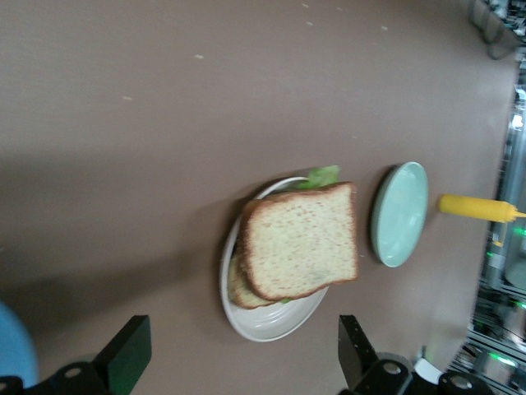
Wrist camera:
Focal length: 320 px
What is the forward (approach-axis) distance from the jaw tips to the top slice at column 298, row 234? No need to be exact. -> That'd be 18 centimetres.
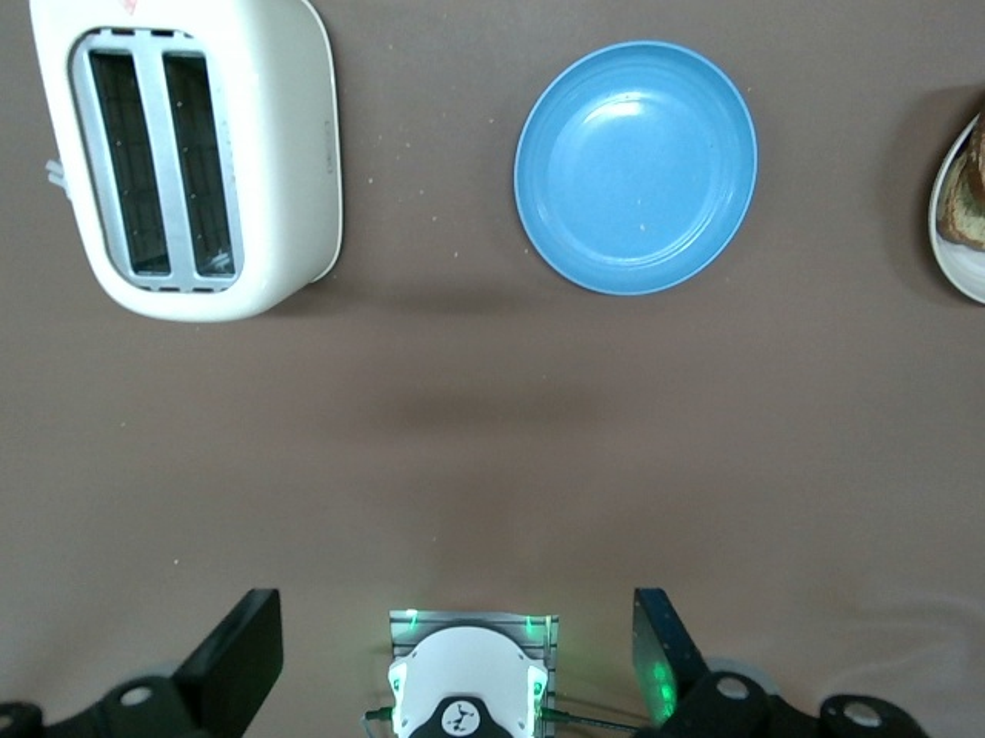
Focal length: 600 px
What is the forward (approach-axis) distance from the jaw tips to the blue plate at column 634, row 176? No need to be exact. -> That'd be 36 centimetres.
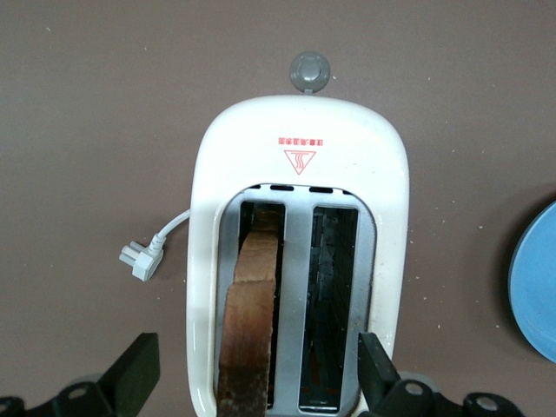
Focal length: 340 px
What is the forward (approach-axis) distance from the jaw tips to the blue plate at column 533, row 262? No need to be exact. -> That'd be 18 centimetres.
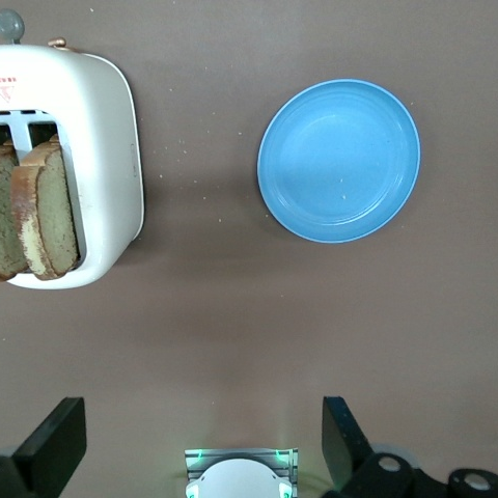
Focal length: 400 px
What is the forward (approach-axis) distance from the jaw tips to the slice at column 38, row 189? No need to be exact. -> That'd be 15 centimetres.
